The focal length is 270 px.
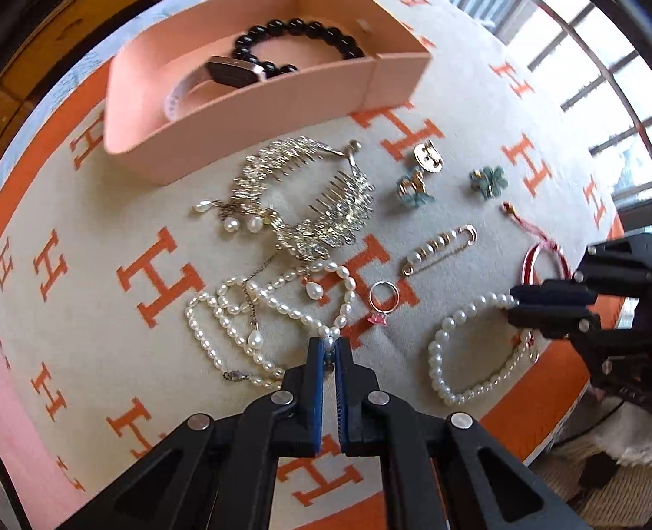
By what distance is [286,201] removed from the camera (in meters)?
0.129

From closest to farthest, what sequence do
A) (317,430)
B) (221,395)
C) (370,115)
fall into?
1. (317,430)
2. (221,395)
3. (370,115)

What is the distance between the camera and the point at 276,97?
105 mm

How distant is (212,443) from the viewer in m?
0.058

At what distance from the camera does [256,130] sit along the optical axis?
123 millimetres

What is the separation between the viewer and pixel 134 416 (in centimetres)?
11.3

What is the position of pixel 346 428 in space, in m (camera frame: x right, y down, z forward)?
(0.006, 0.048, 0.068)

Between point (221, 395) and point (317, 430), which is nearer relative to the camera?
point (317, 430)

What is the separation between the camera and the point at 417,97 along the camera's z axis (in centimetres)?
14.6

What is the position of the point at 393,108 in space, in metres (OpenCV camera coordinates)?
(0.042, -0.098, 0.142)

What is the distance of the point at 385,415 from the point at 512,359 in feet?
0.400

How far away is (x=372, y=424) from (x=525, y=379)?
0.142m

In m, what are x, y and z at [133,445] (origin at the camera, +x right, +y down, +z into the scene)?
(-0.127, 0.116, 0.110)

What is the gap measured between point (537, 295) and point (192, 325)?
0.624ft

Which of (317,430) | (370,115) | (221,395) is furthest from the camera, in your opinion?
(370,115)

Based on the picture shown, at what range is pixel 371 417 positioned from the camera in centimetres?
7.1

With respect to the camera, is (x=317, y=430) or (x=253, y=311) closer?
(x=317, y=430)

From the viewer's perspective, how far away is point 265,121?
0.390ft

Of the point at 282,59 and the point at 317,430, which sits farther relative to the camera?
the point at 282,59

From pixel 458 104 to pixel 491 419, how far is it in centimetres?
21.7

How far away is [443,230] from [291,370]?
0.338ft

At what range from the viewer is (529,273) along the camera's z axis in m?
0.139
